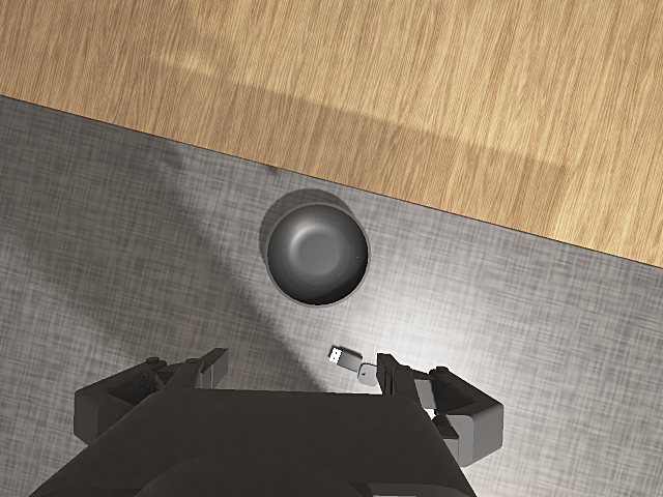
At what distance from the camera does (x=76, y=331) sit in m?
0.37

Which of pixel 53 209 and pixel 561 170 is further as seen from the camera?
pixel 561 170

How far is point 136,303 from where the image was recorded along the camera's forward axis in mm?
371

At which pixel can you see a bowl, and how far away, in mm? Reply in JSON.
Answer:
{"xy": [317, 255], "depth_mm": 362}

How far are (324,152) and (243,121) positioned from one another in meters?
0.27

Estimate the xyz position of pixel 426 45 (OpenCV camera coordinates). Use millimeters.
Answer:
(289, -621, 1013)

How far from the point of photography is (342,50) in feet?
3.34

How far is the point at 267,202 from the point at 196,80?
88.6 cm

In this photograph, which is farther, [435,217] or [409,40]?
[409,40]

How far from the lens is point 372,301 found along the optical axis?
36.5 cm

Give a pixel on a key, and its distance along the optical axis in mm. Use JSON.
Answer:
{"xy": [368, 375], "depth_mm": 364}

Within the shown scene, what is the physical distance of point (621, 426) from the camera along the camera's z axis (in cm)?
36.2

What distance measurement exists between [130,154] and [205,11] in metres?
0.92

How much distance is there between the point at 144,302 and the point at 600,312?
0.50m

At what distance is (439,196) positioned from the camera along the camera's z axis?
102.0 centimetres

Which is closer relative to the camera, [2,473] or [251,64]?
[2,473]

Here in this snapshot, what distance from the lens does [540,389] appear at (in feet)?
1.19

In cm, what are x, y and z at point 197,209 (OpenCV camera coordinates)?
(-14.8, -4.3, 36.8)

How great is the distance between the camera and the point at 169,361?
0.37 m

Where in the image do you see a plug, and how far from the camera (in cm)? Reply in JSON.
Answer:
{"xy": [346, 359], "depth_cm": 35.8}
